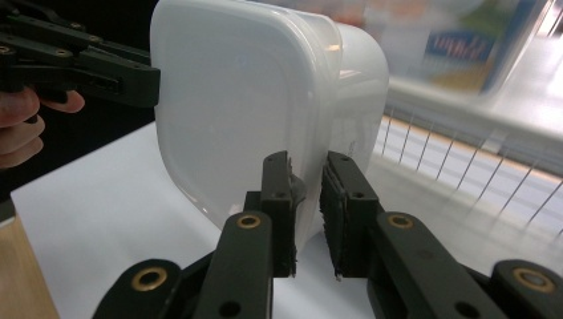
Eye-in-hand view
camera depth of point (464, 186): 35.8 centimetres
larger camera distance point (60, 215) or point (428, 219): Point (60, 215)
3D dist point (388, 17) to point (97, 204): 42.3 centimetres
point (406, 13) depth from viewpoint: 15.2 centimetres
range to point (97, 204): 40.2 centimetres
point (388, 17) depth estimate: 16.0 centimetres
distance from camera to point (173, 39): 15.8 centimetres
